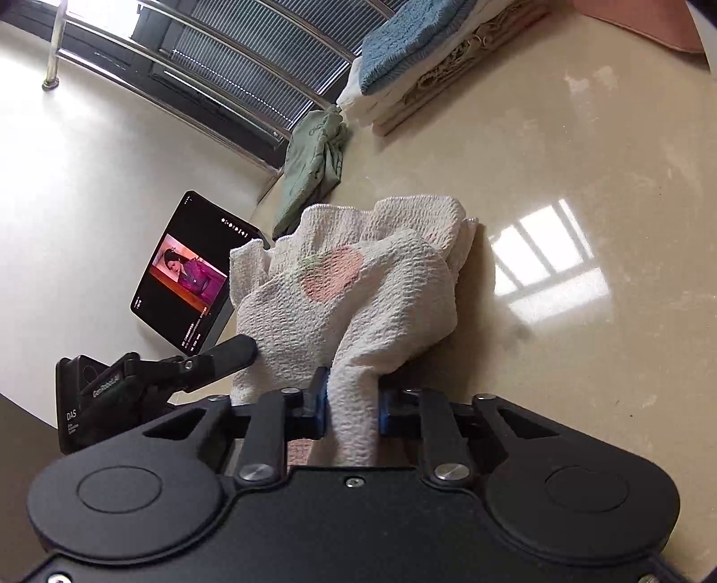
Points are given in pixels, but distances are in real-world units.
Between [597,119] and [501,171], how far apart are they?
68 millimetres

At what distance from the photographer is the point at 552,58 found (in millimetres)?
167

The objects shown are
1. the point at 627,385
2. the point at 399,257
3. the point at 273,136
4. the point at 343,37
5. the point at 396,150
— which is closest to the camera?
the point at 627,385

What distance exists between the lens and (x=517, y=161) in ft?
0.530

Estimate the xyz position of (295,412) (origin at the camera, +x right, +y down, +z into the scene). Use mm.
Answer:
(-17, 33, 90)

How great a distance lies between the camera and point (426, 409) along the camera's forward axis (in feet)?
0.273

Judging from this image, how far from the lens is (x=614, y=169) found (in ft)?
0.348

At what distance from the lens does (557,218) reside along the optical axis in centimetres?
12.5

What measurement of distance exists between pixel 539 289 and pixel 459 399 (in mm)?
55

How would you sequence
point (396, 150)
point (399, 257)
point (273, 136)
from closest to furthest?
point (399, 257) → point (396, 150) → point (273, 136)

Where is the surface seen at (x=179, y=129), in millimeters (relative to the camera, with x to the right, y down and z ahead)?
(-545, -518, 845)

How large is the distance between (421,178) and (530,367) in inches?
6.85

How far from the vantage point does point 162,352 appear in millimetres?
660

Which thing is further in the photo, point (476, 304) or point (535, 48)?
point (535, 48)

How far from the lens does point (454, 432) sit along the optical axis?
70mm

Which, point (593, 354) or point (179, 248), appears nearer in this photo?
point (593, 354)

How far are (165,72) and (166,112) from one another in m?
0.151

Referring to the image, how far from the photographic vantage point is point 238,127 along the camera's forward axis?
0.831 m

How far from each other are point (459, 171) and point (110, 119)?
40.72 inches

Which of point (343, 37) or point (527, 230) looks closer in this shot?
point (527, 230)

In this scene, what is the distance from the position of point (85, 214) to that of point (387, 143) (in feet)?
2.465

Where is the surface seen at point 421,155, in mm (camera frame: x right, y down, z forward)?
(56, -116, 256)

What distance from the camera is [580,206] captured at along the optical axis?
4.60 inches
